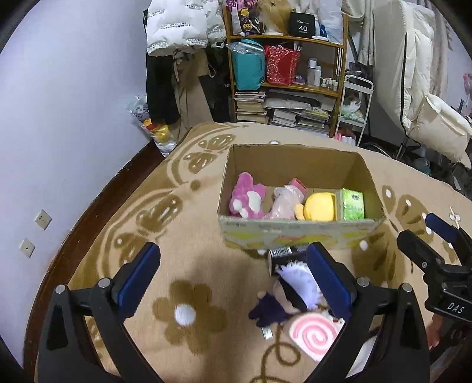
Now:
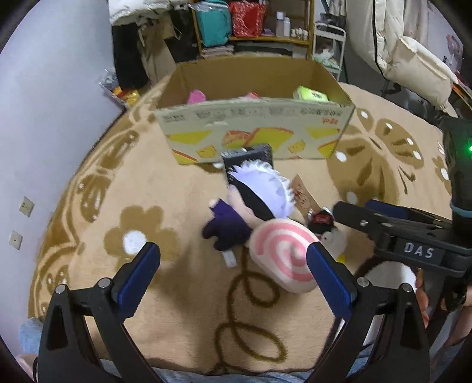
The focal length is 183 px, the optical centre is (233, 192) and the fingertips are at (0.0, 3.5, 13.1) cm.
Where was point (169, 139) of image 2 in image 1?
[225, 234]
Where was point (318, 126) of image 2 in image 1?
[352, 232]
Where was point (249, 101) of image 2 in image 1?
[304, 222]
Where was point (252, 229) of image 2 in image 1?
[290, 316]
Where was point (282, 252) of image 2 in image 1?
[312, 337]
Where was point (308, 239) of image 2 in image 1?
[332, 331]
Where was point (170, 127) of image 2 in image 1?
[230, 228]
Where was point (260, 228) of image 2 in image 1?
[298, 320]
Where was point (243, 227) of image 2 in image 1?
[283, 313]
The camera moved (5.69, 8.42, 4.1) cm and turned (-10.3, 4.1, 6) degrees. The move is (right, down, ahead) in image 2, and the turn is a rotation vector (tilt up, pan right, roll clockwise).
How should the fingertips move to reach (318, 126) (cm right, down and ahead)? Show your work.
Match in image 1: (352, 232)
Lens distortion: too large to triangulate
Depth ≈ 20.3 cm
Right of the camera ≈ 10.8 cm
Down from the camera ≈ -8.4 cm
Offset = (right, down, depth) - fingertips = (10.8, -8.4, 20.3) - (0.0, 3.5, 13.1) = (10.8, -11.9, 7.2) cm
Between the fingers? no
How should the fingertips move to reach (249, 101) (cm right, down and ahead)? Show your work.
Match in image 1: (304, 222)
Lens distortion: too large to triangulate
Depth ≈ 17.1 cm
Right of the camera ≈ 1.6 cm
Down from the camera ≈ -9.4 cm
Offset = (right, down, depth) - fingertips = (1.6, -9.4, 17.1) - (0.0, 3.5, 13.1) = (1.6, -12.9, 4.0) cm
Between the fingers? no
